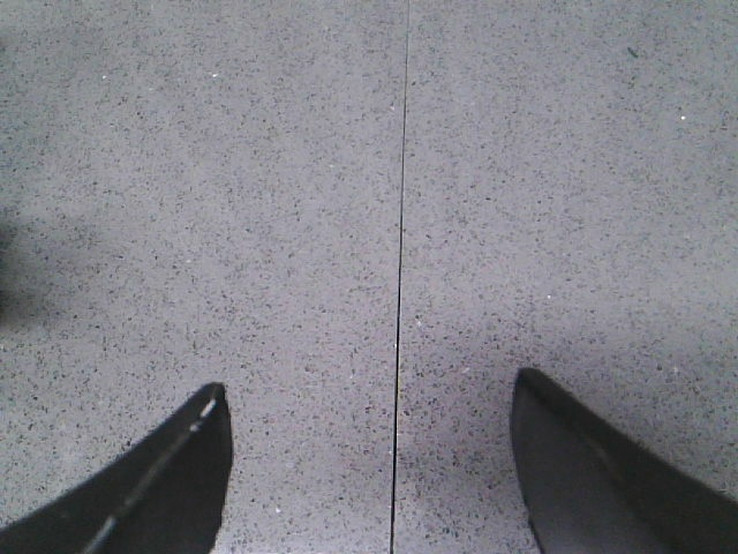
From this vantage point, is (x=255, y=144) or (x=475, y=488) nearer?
(x=475, y=488)

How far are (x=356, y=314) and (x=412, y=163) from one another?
121 millimetres

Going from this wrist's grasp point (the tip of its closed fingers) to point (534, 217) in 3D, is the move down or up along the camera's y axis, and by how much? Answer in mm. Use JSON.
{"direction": "up", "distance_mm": 63}

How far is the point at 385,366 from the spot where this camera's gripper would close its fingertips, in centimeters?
24.3

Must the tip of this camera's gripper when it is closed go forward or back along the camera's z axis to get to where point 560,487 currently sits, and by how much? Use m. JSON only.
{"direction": "back", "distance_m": 0.026}

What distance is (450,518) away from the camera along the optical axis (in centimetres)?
32.1

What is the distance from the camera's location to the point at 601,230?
1.237ft

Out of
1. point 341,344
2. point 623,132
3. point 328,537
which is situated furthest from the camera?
point 623,132

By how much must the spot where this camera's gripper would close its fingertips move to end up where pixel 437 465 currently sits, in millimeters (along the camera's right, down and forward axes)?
(39, 86, 216)

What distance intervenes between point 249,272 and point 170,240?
6.7 centimetres

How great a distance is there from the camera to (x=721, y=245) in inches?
14.33

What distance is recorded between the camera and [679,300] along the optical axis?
35.3 cm

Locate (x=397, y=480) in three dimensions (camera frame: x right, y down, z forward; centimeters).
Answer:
(1.8, 12.6, 33.2)

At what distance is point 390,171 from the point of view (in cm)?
41.2

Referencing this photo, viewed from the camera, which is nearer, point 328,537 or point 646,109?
point 328,537

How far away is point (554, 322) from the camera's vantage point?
0.357 m

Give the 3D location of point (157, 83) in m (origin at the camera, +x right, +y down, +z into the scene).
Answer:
(-0.170, -0.147, 0.468)

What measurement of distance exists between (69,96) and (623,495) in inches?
20.27

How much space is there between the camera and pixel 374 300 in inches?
14.75

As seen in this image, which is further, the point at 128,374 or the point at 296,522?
the point at 128,374

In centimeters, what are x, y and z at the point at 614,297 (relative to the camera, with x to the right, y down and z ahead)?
(15.6, 2.1, 35.9)

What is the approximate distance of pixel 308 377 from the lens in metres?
0.360

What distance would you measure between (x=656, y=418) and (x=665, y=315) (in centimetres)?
6.3

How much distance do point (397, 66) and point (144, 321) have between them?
26.9cm

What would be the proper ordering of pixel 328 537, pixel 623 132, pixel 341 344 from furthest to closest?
pixel 623 132
pixel 341 344
pixel 328 537

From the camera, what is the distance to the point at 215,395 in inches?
4.14
